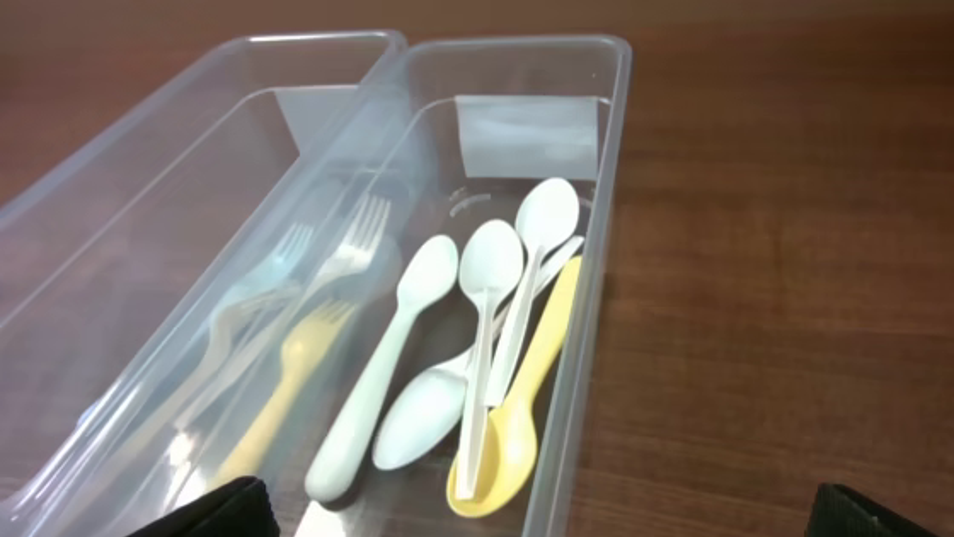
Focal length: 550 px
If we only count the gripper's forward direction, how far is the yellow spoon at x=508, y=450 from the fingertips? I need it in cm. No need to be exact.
~11 cm.
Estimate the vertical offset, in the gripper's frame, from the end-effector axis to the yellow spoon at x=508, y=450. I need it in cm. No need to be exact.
Down 8 cm.
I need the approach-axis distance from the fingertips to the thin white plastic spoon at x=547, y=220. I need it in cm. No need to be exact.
~24 cm.
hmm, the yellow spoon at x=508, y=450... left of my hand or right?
Left.
